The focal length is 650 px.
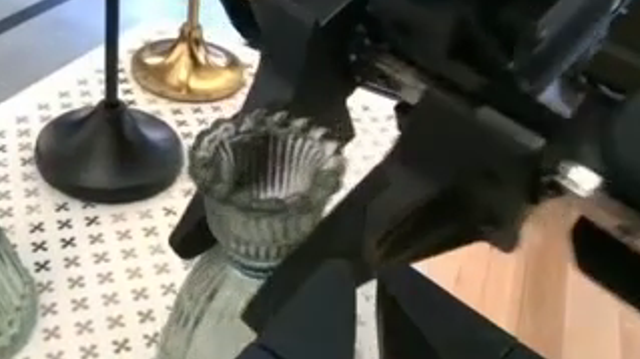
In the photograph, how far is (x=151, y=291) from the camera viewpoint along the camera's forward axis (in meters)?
0.267

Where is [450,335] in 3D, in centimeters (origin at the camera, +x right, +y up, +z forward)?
(1.5, -1.8, 7.6)

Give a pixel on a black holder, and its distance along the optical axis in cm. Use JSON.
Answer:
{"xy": [109, 137], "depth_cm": 30.2}

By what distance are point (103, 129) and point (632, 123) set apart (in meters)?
0.232

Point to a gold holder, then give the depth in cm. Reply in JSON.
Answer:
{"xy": [189, 63], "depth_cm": 38.0}

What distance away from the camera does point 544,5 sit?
0.162m

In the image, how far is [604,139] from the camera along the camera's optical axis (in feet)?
0.493

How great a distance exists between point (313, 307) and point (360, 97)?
337mm

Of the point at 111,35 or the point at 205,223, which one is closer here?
the point at 205,223

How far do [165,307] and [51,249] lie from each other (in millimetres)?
56

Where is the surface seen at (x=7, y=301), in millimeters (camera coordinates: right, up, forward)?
(-107, -42, 220)

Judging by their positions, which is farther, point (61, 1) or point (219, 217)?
point (61, 1)

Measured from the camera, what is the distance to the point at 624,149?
0.146 meters

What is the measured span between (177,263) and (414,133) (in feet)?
0.495

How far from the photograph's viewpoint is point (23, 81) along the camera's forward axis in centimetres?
210.8

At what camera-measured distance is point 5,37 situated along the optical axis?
2.302 metres

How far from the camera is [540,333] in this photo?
1.661 feet

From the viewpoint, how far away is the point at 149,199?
306mm
